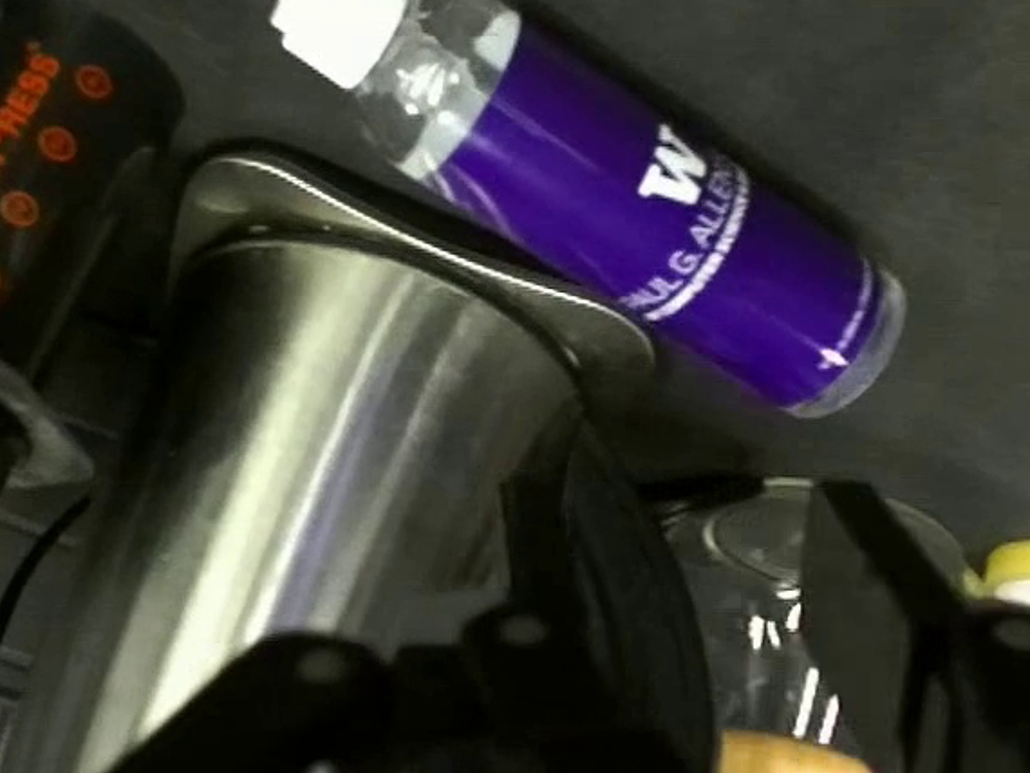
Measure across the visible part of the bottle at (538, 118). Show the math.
Physical span ≈ 4.5 cm
Edges: (472, 216), (580, 58)
Apparent span = sqrt((580 - 472)^2 + (216 - 58)^2) = 191 px
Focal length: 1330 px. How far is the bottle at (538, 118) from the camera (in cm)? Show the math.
Depth = focal length * physical span / apparent span = 1330 * 4.5 / 191 = 31.3 cm
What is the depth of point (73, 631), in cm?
39.9
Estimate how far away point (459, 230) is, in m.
0.419
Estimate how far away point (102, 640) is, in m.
0.390
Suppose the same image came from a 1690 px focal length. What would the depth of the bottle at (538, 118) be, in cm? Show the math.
Depth = focal length * physical span / apparent span = 1690 * 4.5 / 191 = 39.8 cm
